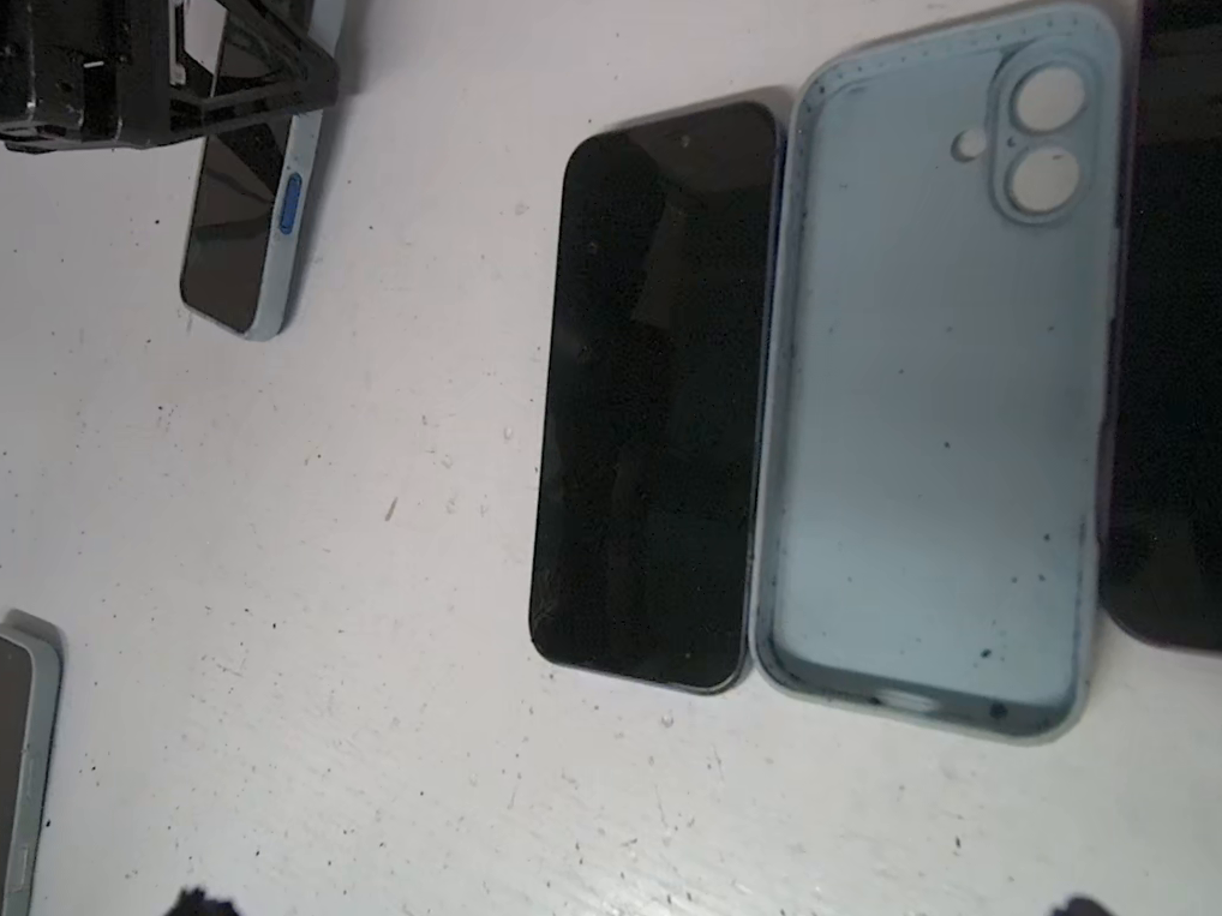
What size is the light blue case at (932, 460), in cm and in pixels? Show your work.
True span ≈ 15.4 cm
Edge pixels: (917, 717), (958, 27)
Apparent span = sqrt((958 - 917)^2 + (717 - 27)^2) = 691 px
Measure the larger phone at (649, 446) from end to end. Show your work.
True span ≈ 14.6 cm
Edge pixels: (634, 678), (672, 117)
Apparent span = sqrt((672 - 634)^2 + (678 - 117)^2) = 562 px
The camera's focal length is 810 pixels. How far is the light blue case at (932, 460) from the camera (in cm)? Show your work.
Distance = focal length * true span / apparent span = 810 * 15.4 / 691 = 18.1 cm
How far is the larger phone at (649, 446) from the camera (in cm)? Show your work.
Distance = focal length * true span / apparent span = 810 * 14.6 / 562 = 21.0 cm
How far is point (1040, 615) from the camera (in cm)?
17.6
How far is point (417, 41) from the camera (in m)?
0.30
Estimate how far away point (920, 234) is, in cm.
19.6
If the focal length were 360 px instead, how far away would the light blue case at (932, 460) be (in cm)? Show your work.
Distance = focal length * true span / apparent span = 360 * 15.4 / 691 = 8.0 cm
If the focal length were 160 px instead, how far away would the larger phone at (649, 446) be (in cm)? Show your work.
Distance = focal length * true span / apparent span = 160 * 14.6 / 562 = 4.2 cm
